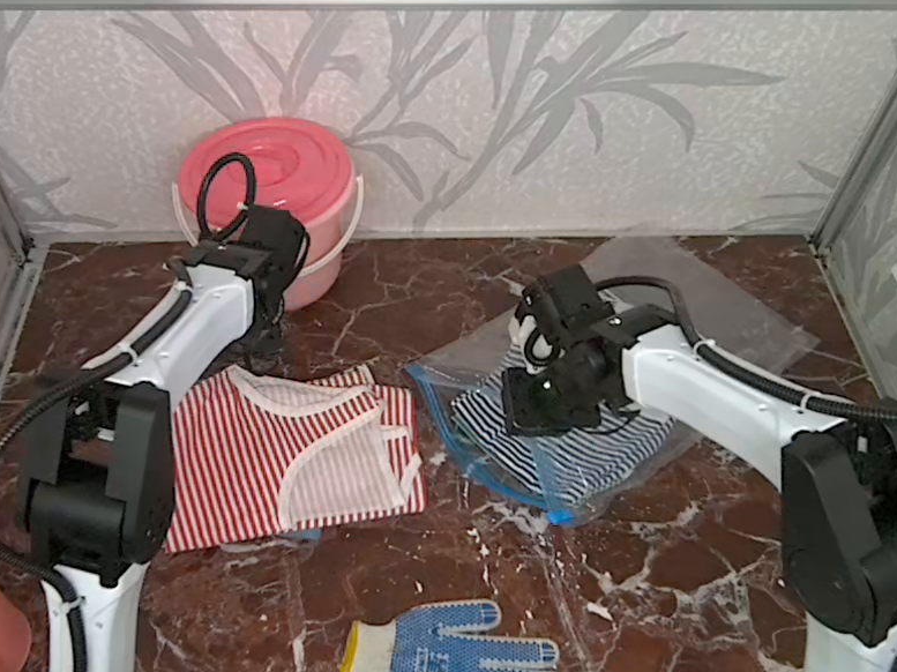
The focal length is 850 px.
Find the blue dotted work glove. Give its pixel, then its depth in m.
(436, 669), 0.846 m
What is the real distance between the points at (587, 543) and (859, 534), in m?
0.44
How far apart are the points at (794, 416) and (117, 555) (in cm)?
45.9
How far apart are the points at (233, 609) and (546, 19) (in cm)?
75.9
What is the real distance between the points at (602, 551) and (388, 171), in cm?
57.7
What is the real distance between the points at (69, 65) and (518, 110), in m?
0.57
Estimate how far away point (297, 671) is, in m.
0.85
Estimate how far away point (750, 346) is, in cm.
111.6
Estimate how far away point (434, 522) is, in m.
0.95
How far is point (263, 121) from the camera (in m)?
1.12
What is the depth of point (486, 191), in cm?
121.8
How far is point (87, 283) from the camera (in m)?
1.19
